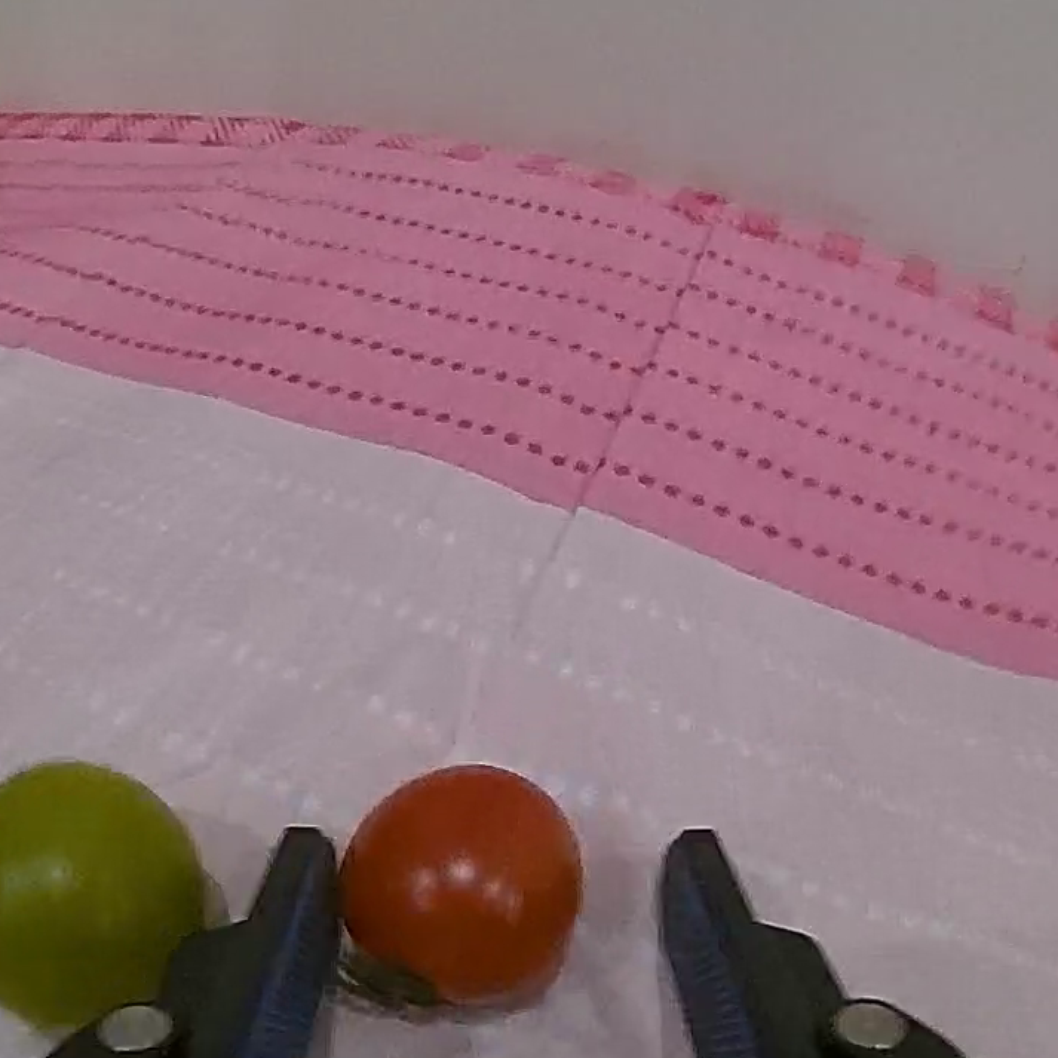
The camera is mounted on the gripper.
Width of the small red tomato at (x=462, y=899) please.
Roughly 30 millimetres.
If I drew a straight line from the small red tomato at (x=462, y=899) to the green fruit at (x=64, y=911), how long would it be?
approx 47 millimetres
